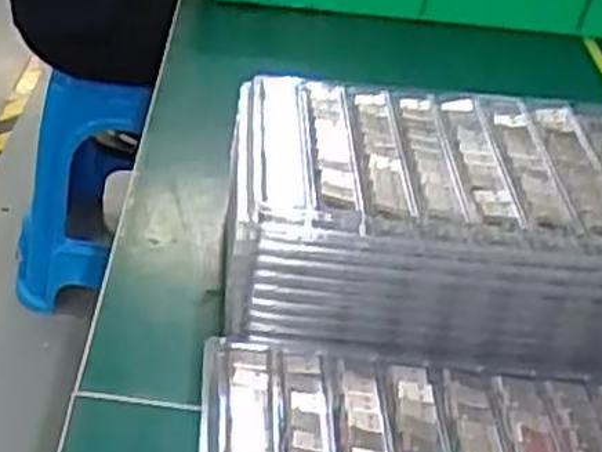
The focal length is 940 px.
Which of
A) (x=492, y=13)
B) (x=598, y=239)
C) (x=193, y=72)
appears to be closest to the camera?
(x=598, y=239)

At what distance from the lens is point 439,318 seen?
1.720ft

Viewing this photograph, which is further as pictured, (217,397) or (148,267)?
(148,267)

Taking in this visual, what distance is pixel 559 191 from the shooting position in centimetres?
54.4

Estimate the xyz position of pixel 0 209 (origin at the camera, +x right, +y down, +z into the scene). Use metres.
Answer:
(-0.628, -0.036, 1.900)

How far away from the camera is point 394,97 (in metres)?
0.598

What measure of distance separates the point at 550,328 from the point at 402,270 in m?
0.092

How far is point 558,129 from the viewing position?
0.598 metres

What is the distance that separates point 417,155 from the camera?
0.552 m

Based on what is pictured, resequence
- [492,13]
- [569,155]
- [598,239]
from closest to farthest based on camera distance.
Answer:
[598,239], [569,155], [492,13]

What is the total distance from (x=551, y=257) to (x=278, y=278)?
0.139 meters

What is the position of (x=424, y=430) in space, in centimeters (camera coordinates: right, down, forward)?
(6.0, 10.2, 47.6)

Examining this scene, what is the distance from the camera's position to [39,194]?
1.585 metres

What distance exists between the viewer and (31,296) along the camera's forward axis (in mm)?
1669

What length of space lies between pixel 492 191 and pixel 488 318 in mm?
69

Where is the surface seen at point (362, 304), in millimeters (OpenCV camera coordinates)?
(32, 43, 514)

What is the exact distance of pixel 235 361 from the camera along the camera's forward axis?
495 mm

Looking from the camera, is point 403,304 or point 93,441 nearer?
point 93,441

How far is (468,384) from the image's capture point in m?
0.508

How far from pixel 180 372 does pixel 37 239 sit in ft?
3.936

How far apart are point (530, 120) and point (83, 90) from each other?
979mm

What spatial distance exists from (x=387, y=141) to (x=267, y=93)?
8.9cm

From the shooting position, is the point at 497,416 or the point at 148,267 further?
the point at 148,267
